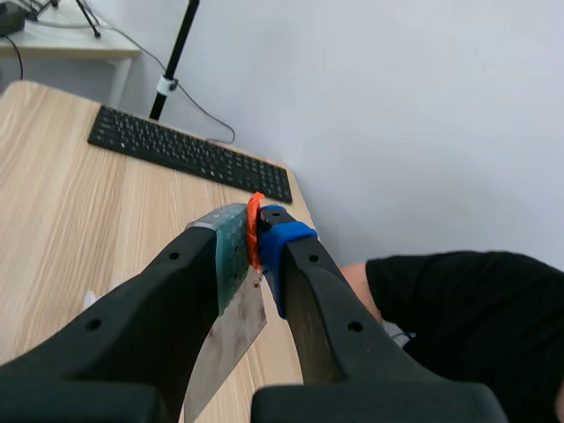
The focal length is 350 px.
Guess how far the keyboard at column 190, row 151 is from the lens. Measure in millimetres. 702 mm.
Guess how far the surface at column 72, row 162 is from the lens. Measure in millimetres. 541 mm.
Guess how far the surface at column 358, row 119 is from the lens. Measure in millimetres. 780 mm.
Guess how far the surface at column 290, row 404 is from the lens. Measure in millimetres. 41 mm.
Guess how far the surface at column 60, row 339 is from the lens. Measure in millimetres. 58 mm.
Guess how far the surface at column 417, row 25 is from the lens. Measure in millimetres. 667 mm.
